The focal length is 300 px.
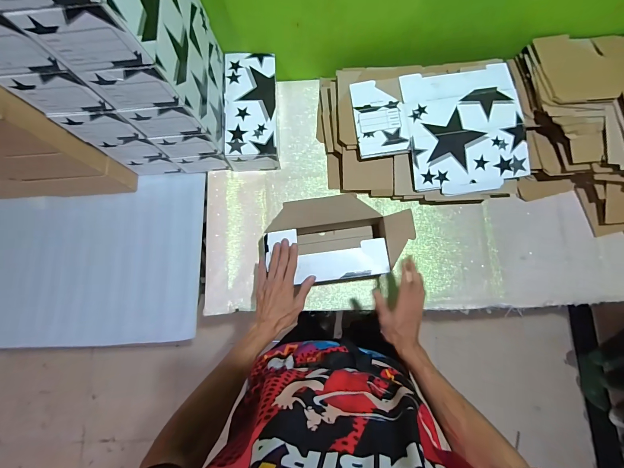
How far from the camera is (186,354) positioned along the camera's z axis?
147.8 centimetres

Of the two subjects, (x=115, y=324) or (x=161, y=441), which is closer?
(x=161, y=441)

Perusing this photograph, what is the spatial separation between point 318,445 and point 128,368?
1.548 metres

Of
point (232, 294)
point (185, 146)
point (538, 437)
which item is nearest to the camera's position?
point (185, 146)

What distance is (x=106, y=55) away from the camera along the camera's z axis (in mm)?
397

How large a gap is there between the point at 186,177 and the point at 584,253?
1008mm

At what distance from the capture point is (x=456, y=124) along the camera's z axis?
698 millimetres

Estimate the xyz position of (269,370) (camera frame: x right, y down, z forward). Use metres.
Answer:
(-0.078, 0.250, 0.550)

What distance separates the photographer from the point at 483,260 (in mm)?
732

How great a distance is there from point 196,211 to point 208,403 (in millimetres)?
472

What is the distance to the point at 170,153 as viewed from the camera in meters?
0.679

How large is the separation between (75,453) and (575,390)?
7.713 feet

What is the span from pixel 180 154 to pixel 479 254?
2.454ft

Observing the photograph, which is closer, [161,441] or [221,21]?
[161,441]

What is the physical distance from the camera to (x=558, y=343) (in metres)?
1.423

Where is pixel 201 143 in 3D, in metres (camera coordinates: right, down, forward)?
(-0.236, -0.193, 0.640)

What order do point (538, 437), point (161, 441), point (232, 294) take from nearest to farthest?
point (161, 441)
point (232, 294)
point (538, 437)

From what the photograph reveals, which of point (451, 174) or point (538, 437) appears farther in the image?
point (538, 437)

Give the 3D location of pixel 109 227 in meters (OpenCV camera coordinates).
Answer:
(-0.525, -0.017, 0.778)

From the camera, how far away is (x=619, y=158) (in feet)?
2.093

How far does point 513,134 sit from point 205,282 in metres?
0.807

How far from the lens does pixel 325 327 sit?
1.422m

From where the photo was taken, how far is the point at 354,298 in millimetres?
728
